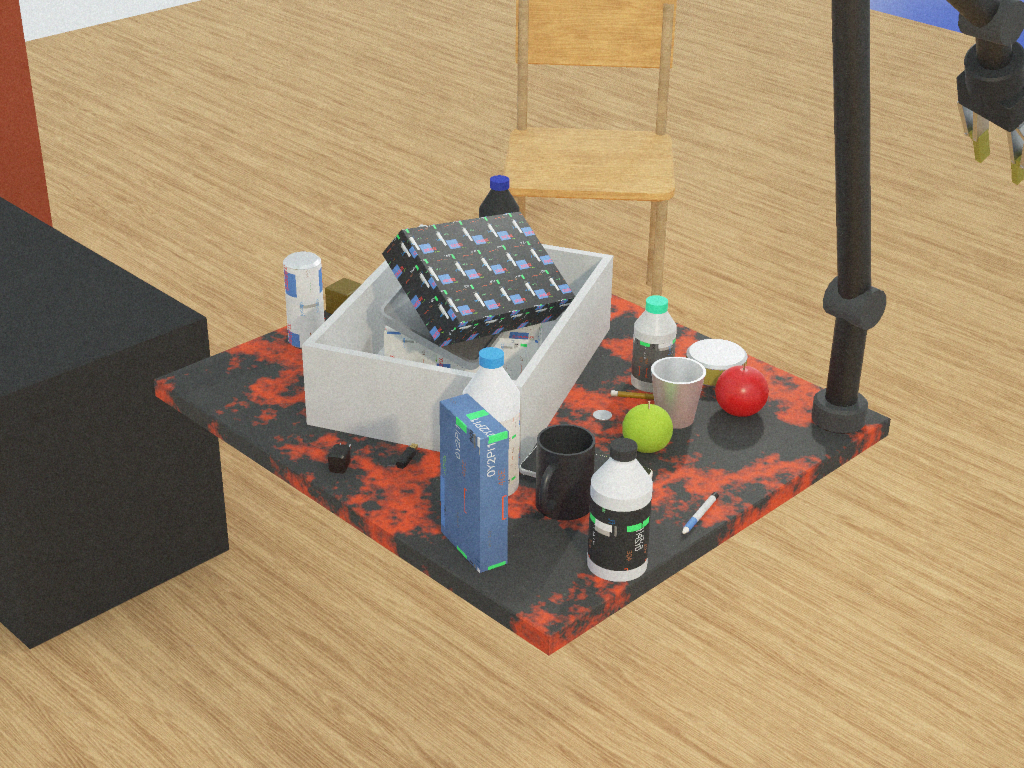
Compute the depth of the plug at pixel 407,456 in camera coordinates. Roughly is fine. The plug at pixel 407,456 sits about 2.0m away.
Depth to the box at pixel 477,277, please. Roughly is fine. That's 2.1m.
I'd like to know the distance between the bottle at pixel 652,341 and the plug at pixel 407,456. Roughly is fine. That's roughly 0.4m.
What's the additional depth of the point at 526,65 compared with the point at 915,676? Roughly is fine. About 1.1m.
